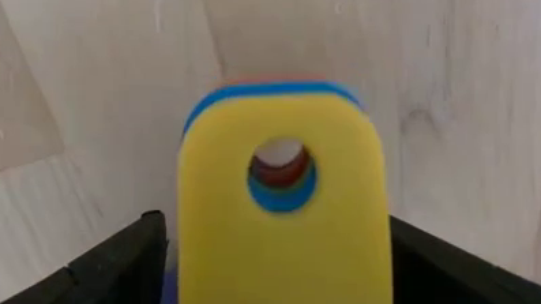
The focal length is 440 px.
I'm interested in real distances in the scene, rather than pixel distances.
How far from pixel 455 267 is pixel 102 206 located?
8.8cm

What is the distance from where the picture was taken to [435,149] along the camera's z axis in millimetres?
132

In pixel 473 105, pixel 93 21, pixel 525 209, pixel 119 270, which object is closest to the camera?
pixel 119 270

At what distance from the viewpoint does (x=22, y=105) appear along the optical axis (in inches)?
4.01

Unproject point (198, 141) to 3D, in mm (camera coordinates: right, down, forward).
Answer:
(-12, -2, 71)

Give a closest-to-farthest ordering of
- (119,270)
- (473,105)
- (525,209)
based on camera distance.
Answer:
1. (119,270)
2. (473,105)
3. (525,209)

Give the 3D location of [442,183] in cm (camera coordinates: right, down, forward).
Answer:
(5.1, 0.9, 13.8)

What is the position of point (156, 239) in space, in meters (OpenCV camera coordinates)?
(-0.024, 0.018, 0.089)

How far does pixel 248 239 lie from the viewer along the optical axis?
73 mm

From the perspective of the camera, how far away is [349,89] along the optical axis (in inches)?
4.64

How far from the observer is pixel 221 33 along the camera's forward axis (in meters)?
0.104

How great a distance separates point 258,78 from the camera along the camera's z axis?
111 mm

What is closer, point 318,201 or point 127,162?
point 318,201

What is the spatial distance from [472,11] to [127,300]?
0.340ft

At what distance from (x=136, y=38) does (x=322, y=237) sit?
0.205ft

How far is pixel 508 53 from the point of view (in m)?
0.122

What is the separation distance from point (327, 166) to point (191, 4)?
0.052 metres

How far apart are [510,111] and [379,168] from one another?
74 millimetres

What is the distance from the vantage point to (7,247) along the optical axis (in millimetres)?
119

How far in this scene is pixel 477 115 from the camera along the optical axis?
0.129 meters

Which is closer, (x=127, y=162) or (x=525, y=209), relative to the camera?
(x=127, y=162)
